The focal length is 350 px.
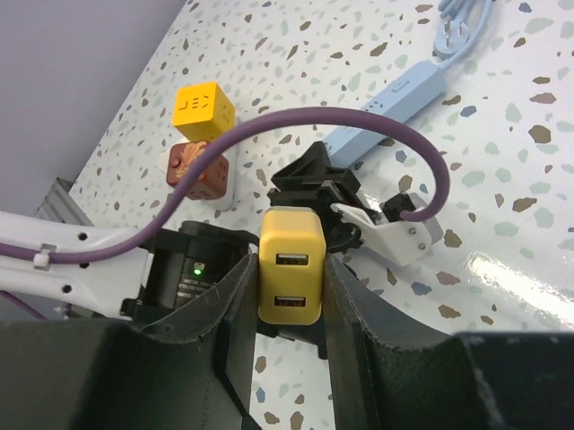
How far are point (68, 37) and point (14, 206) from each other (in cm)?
35.5

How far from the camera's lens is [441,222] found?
0.349 metres

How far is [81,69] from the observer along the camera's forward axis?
2.240 feet

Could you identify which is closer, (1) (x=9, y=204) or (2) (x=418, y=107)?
(2) (x=418, y=107)

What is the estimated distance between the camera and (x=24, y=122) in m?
0.661

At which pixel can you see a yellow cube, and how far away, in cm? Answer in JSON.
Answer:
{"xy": [203, 106], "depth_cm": 44.4}

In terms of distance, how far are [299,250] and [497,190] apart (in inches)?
11.00

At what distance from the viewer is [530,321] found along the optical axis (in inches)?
11.48

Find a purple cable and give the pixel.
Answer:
(358, 121)

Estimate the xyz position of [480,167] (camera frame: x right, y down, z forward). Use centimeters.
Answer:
(18.4, -5.3, 34.6)

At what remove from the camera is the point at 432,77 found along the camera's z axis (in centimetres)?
35.7

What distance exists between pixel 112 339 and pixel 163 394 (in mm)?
18

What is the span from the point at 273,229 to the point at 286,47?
474mm

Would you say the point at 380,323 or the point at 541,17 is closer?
the point at 380,323

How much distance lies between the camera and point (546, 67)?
1.122ft

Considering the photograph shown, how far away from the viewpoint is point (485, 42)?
0.380 metres

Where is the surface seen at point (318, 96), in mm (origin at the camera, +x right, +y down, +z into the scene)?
(33, -166, 471)

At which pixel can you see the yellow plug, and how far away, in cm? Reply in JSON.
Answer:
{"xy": [291, 274], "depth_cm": 13.5}

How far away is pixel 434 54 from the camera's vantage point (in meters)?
0.406
